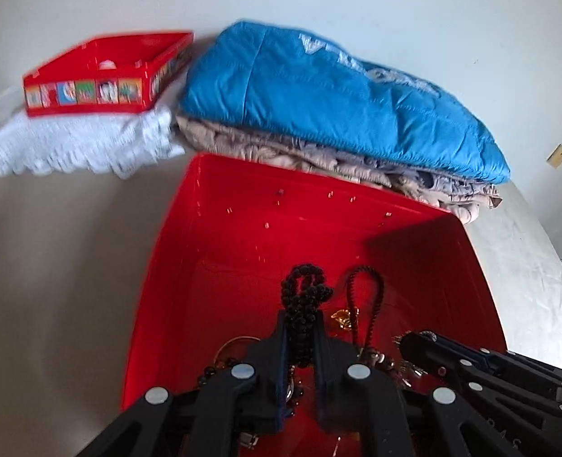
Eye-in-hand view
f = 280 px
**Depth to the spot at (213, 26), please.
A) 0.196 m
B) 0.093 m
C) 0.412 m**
C

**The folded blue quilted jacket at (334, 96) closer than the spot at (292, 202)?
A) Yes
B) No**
B

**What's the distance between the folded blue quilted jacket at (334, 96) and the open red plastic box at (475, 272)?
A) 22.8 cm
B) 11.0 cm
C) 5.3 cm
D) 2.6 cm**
A

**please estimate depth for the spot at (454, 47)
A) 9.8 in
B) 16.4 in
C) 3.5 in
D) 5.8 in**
B

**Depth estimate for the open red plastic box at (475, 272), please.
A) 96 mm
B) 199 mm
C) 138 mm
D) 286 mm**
B

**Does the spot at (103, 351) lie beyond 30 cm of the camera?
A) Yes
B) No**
B

